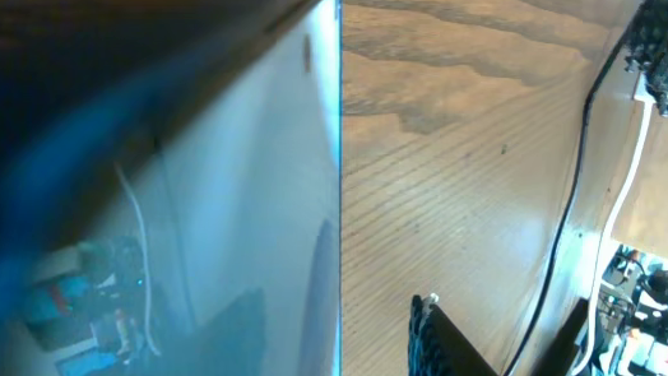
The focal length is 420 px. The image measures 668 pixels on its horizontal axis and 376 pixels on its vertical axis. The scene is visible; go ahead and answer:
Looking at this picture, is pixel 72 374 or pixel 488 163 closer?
pixel 72 374

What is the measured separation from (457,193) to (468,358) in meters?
0.105

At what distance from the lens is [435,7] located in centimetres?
11.6

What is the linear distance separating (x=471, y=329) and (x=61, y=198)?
0.736 feet

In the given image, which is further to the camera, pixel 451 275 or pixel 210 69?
pixel 451 275

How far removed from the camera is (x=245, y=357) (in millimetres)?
104

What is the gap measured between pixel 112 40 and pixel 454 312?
191 mm

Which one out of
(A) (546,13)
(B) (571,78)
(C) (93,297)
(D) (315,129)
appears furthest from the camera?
(B) (571,78)

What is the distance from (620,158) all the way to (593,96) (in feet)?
0.822

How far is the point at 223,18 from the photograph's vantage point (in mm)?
73

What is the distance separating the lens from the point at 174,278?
83mm

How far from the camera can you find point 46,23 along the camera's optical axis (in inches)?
2.23

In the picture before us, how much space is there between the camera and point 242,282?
96 millimetres

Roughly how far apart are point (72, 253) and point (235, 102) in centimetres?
3.7

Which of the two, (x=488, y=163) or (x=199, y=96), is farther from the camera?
(x=488, y=163)

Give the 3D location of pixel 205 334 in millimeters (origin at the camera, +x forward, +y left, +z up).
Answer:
(93, 28, -32)

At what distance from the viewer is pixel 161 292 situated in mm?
82

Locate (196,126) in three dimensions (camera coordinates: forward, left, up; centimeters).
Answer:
(7.7, 2.5, 1.1)

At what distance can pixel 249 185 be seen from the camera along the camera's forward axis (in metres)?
0.089

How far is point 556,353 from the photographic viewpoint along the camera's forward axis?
48.0 centimetres

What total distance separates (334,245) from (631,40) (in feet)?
0.413

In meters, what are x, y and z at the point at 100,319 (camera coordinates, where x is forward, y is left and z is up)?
(0.074, 0.040, -0.023)

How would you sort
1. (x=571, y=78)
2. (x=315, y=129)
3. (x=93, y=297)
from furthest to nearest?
1. (x=571, y=78)
2. (x=315, y=129)
3. (x=93, y=297)
